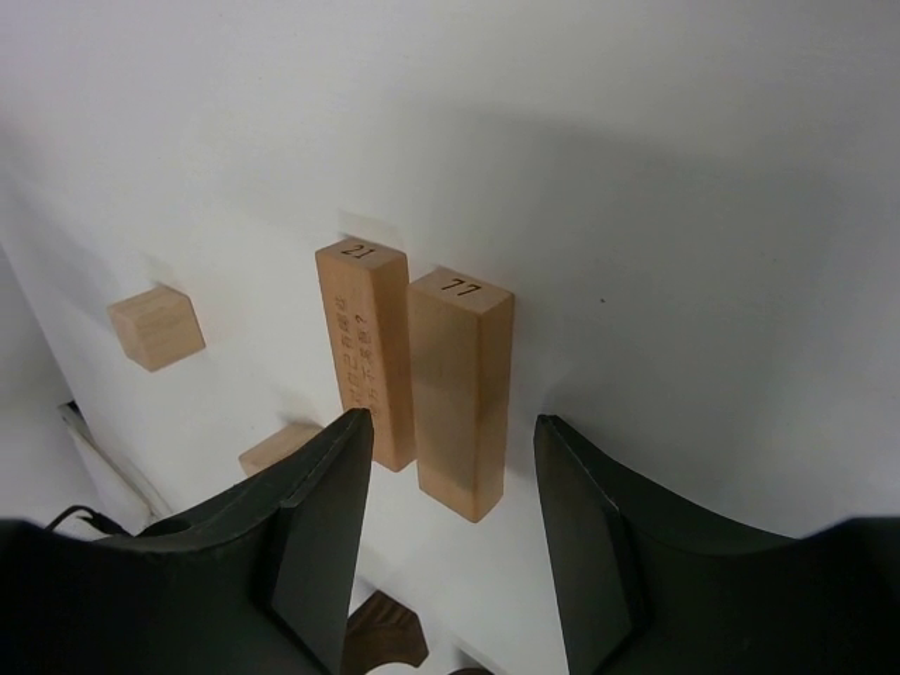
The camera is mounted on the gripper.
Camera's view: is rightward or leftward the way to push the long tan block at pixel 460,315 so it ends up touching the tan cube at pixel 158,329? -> leftward
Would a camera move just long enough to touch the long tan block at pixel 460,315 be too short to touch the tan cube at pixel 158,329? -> yes
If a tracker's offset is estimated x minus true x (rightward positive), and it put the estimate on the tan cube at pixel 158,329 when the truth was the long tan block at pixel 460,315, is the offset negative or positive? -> negative
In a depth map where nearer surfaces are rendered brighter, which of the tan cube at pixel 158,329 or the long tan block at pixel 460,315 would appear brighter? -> the long tan block
